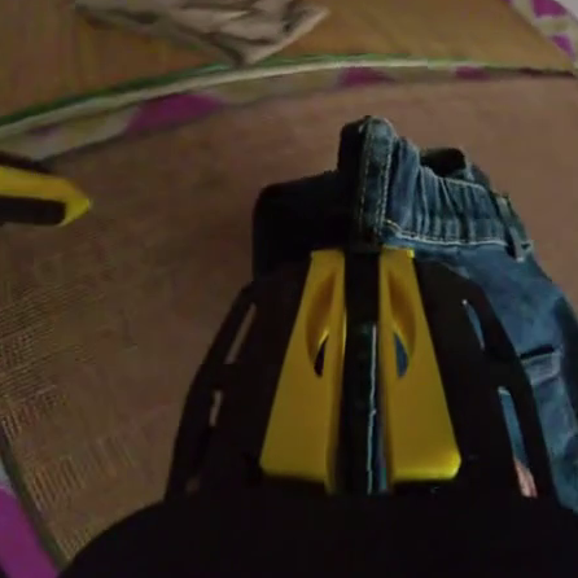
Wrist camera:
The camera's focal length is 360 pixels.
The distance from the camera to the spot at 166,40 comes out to 62cm.
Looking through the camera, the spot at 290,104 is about 64cm away.
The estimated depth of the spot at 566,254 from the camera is 65cm.
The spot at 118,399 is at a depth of 40cm.
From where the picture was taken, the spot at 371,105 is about 69cm away.
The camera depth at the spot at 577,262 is 65cm.
